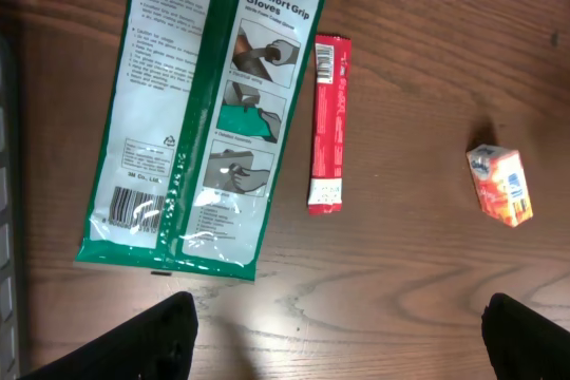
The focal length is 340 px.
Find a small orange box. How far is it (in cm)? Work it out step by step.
Pixel: (495, 163)
Edges: (490, 145), (513, 226)
Size in the image = √((513 - 490)² + (226 - 145)²) = 84 px
Physical size ≈ 8.3 cm
Distance = focal length × physical size / size in the image = 340 × 8.3 / 84 = 33.6 cm
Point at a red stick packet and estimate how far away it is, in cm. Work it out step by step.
Pixel: (333, 46)
Edges: (326, 212), (333, 36)
Size in the image = √((333 - 326)² + (212 - 36)²) = 176 px
Physical size ≈ 15.5 cm
Distance = focal length × physical size / size in the image = 340 × 15.5 / 176 = 29.9 cm
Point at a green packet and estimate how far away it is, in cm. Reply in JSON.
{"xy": [211, 64], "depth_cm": 26.0}
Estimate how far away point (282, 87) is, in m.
0.283
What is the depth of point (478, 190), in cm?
37.1
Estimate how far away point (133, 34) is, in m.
0.243
